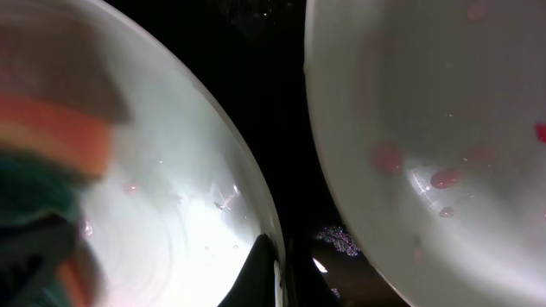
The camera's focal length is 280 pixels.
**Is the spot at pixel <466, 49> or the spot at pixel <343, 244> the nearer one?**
the spot at pixel <466, 49>

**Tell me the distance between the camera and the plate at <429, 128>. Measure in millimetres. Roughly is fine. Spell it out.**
seventy-six millimetres

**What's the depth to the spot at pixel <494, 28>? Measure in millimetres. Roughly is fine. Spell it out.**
sixty-seven millimetres

